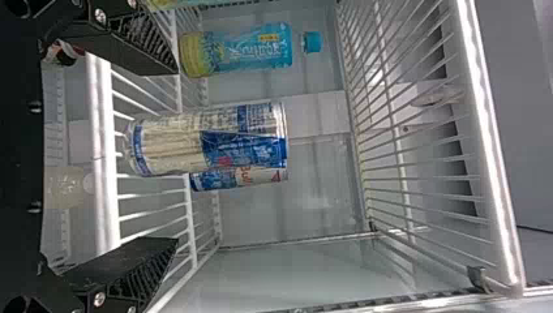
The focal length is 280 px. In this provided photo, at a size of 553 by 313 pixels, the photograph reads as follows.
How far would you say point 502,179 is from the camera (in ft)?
0.66

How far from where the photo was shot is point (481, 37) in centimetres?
45.2

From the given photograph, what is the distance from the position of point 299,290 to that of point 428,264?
15.2 centimetres

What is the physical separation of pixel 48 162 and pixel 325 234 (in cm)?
53.6

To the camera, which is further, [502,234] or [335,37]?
[335,37]

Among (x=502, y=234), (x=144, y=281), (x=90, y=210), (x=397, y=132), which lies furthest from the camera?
(x=90, y=210)

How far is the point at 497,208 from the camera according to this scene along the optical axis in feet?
0.65

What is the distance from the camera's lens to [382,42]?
1.240ft

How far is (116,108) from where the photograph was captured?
0.55m

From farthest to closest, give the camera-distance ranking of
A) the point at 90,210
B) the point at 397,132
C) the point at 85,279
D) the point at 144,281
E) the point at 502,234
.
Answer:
the point at 90,210 → the point at 397,132 → the point at 502,234 → the point at 144,281 → the point at 85,279

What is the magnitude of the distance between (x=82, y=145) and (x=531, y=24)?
2.459ft

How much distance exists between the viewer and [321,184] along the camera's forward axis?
21.63 inches

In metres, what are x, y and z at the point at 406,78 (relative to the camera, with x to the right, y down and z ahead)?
(0.247, -0.150, 0.555)

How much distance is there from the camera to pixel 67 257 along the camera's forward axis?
51.5 centimetres

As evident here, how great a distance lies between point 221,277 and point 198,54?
30.2cm

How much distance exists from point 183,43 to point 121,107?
9.53 inches

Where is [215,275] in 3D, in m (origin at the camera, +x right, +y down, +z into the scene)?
(-0.083, 0.154, 0.360)

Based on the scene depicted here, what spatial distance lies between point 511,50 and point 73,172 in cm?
64.3

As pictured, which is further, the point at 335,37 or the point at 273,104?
the point at 335,37

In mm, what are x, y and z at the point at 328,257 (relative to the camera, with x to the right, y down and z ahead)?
(66, 143, 395)

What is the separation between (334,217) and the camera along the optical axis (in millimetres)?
542

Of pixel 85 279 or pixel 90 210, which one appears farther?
pixel 90 210

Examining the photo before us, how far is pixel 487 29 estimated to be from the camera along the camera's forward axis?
44.1 centimetres
